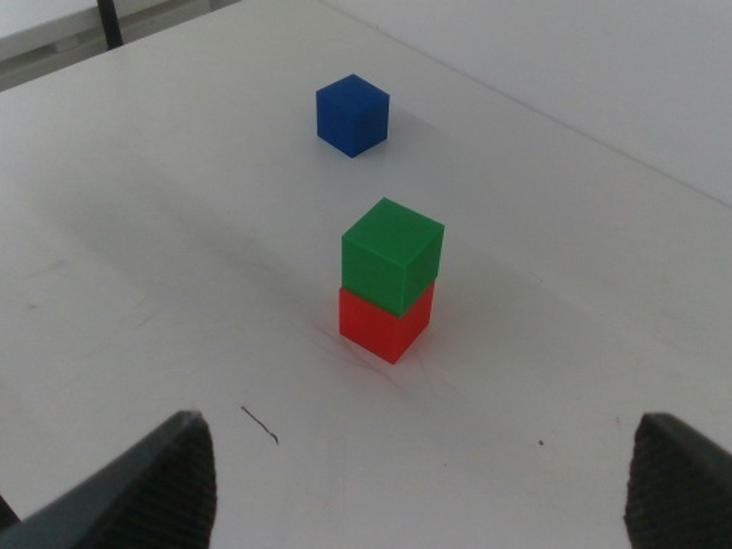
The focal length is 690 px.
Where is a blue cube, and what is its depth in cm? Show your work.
Location: (353, 101)
Opposite edges: (352, 75), (352, 156)
Span in pixels = 156 − 75 = 81 px
Physical span ≈ 8.2 cm
Depth = focal length × physical span ÷ span in pixels = 690 × 8.2 ÷ 81 = 69.9 cm
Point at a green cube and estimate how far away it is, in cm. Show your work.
Location: (394, 241)
Opposite edges: (367, 300), (412, 210)
Span in pixels = √((412 − 367)² + (300 − 210)²) = 101 px
Physical span ≈ 7.0 cm
Depth = focal length × physical span ÷ span in pixels = 690 × 7.0 ÷ 101 = 47.8 cm
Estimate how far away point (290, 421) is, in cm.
48.3
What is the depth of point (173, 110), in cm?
73.0
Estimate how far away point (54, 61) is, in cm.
84.7
